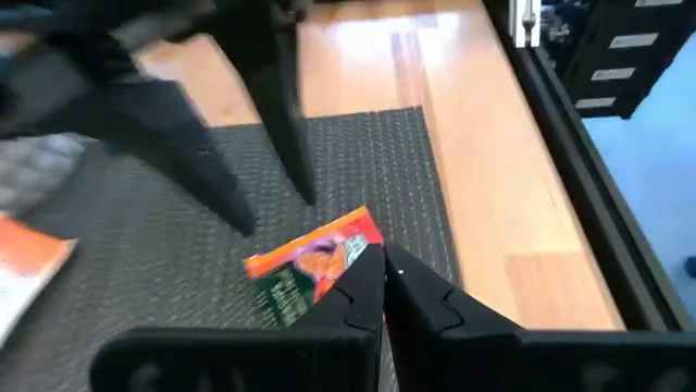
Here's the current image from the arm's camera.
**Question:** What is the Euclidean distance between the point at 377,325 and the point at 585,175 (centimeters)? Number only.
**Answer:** 22.4

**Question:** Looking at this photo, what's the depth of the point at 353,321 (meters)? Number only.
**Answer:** 0.061

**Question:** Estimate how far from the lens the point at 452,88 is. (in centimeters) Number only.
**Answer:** 29.6

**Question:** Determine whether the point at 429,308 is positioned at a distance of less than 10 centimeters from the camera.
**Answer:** yes

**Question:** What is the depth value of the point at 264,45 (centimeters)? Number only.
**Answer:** 12.4

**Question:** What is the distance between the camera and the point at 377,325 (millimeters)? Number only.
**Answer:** 61

